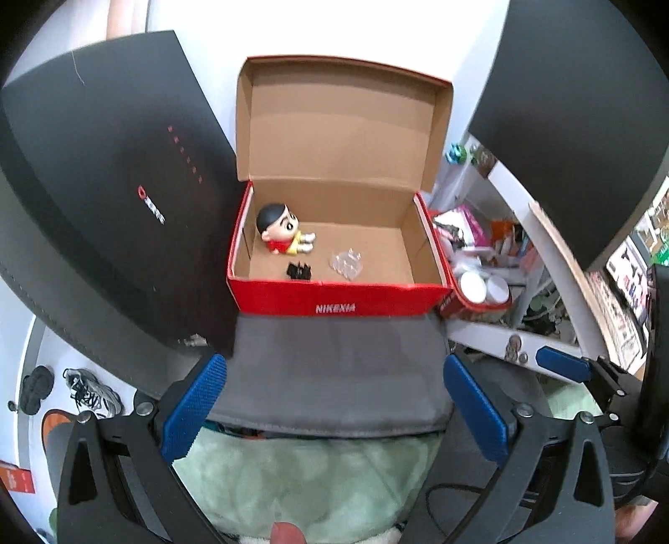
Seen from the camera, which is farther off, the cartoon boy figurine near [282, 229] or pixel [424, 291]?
cartoon boy figurine near [282, 229]
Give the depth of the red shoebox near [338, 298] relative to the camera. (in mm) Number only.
356
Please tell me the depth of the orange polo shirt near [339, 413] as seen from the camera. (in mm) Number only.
no orange polo shirt in this image
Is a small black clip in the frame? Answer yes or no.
yes
